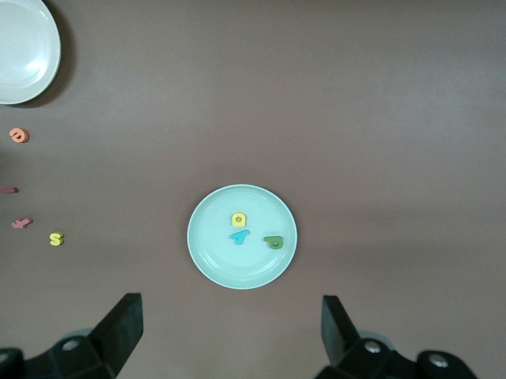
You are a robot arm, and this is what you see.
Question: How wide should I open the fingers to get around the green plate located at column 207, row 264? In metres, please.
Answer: around 0.201 metres

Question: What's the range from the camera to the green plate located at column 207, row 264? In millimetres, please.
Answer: around 576 millimetres

